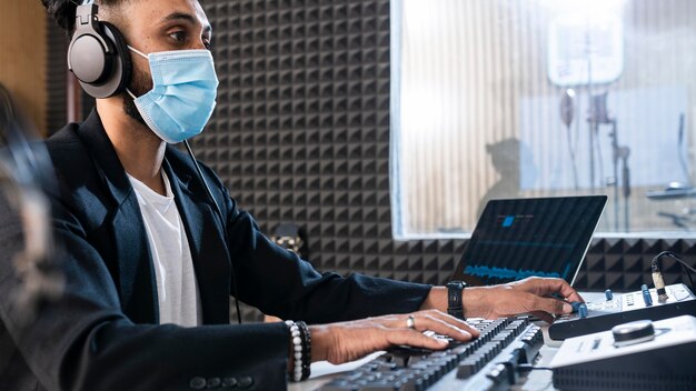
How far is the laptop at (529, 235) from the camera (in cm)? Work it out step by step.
Edges: (450, 279), (607, 196)
Actual size ≈ 33.6 cm
Size in pixels = √((607 - 450)² + (279 - 196)²) = 178 px
Focal length ≈ 730 px
Distance = focal length × actual size / size in pixels = 730 × 33.6 / 178 = 137.8 cm
